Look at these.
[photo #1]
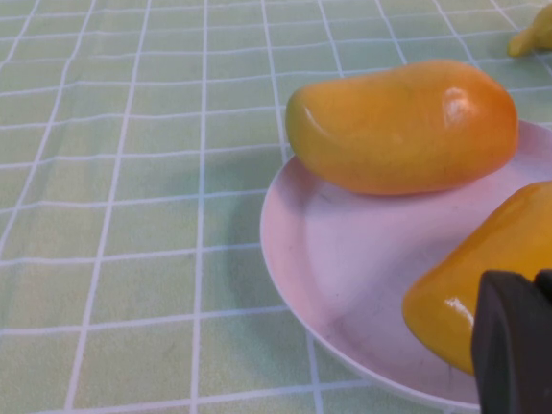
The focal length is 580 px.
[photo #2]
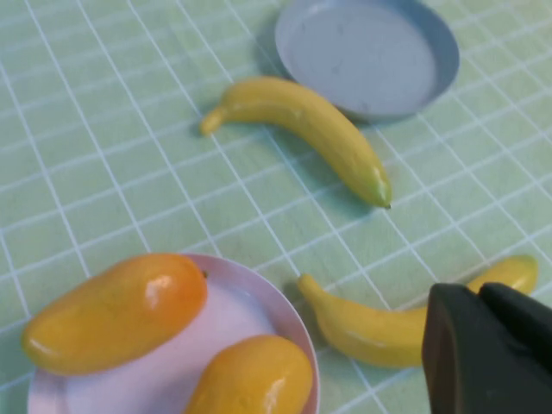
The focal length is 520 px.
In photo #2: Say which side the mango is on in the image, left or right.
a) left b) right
a
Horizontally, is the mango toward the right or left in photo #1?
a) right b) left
a
